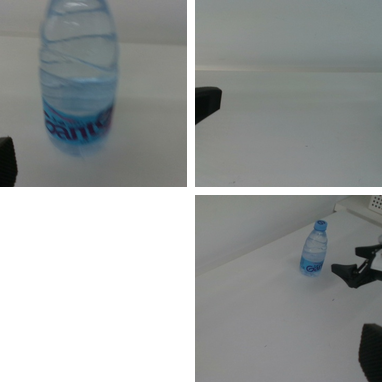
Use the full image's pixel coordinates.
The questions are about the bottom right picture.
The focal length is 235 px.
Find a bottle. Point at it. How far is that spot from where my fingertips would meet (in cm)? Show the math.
Where the fingertips would meet: at (267, 346), depth ≈ 11.9 cm
Bottle: at (314, 249), depth ≈ 62.6 cm
Forward = object depth - fingertip depth = 62.6 - 11.9 = 50.7 cm
Right of the fingertips ≈ 14.0 cm
Down from the fingertips ≈ -13.5 cm
Total distance = sqrt(forward^2 + right^2 + down^2) = sqrt(50.7^2 + 14.0^2 + (-13.5)^2) = 54.3 cm
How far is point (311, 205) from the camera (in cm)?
86.1
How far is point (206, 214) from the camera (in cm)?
63.3
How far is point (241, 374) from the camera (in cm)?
48.1
